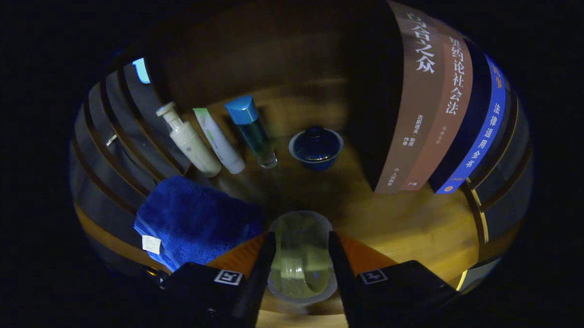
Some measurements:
At what distance from the camera does the dark blue lidded bowl located at (316, 147) appear?

about 20.7 centimetres

At what distance from the camera does the wooden countertop located at (417, 223) appear?

about 14.4 centimetres

At what distance from the camera does the white pump bottle located at (189, 142) appear?

about 22.9 centimetres

At what distance from the camera does pixel (388, 219) appear?

about 16.3 centimetres

At what distance from the camera does the folded blue towel located at (197, 221) appear?

about 15.2 centimetres

At what distance from the camera does pixel (225, 247) appear?

about 13.5 centimetres

How far off is the white tube located at (219, 142) from whoever took this picture?

about 23.3 centimetres

